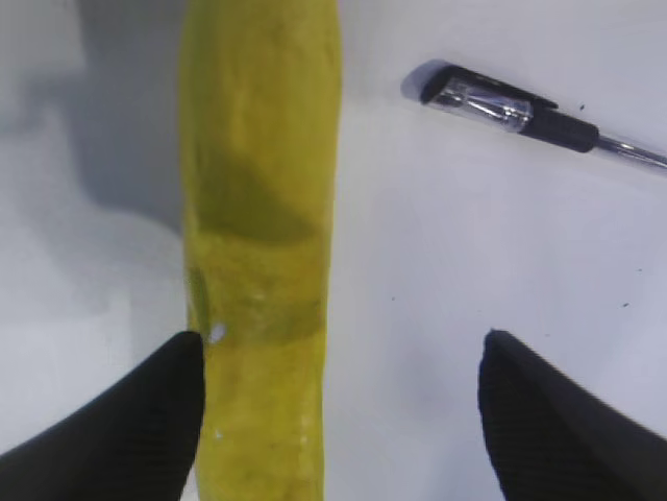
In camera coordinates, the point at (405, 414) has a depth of 20.7 cm.
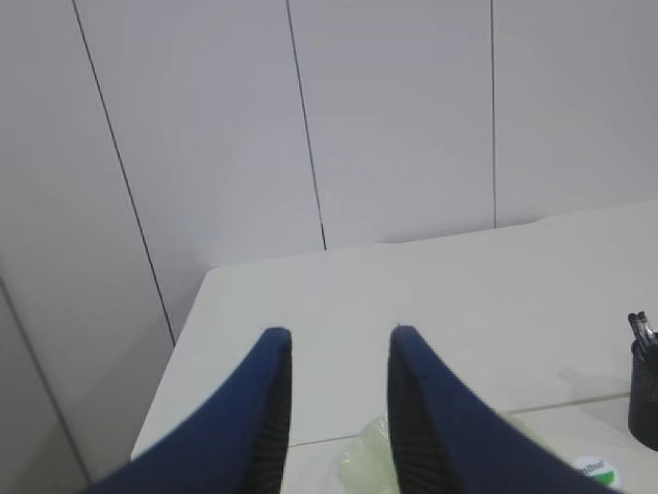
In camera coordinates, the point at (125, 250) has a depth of 116.8 cm.
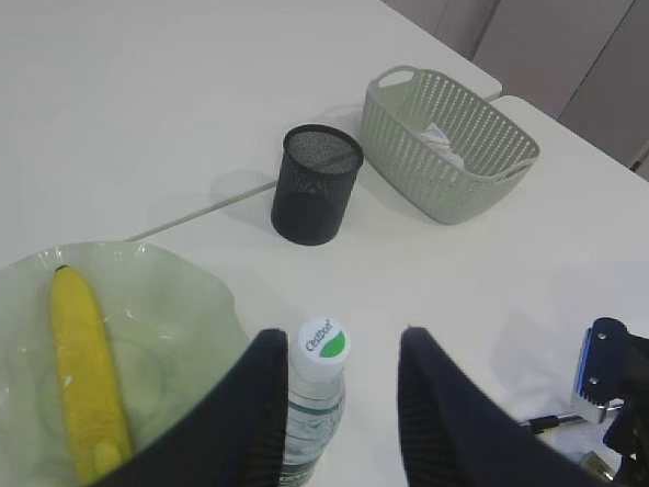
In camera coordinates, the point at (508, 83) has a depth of 210.4 cm.
